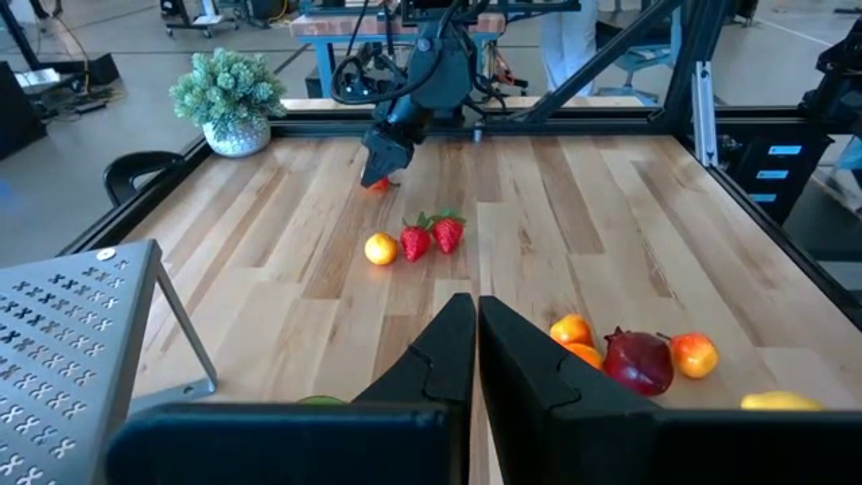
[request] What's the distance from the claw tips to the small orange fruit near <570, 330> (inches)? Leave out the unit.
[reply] 10.0
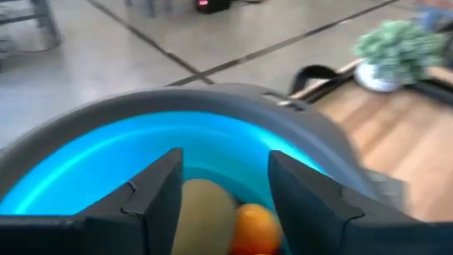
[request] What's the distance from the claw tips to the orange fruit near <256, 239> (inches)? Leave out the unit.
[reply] 3.2
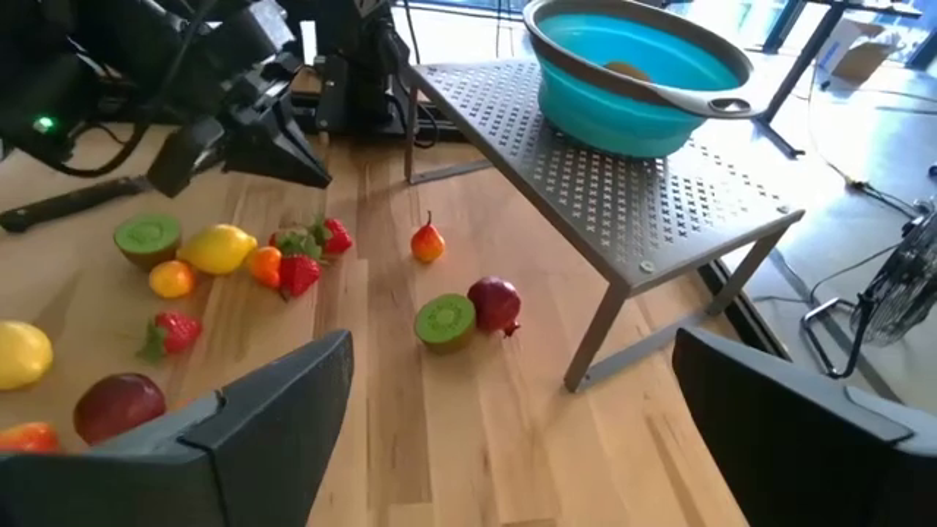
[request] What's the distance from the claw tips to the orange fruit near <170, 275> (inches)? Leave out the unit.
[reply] 14.6
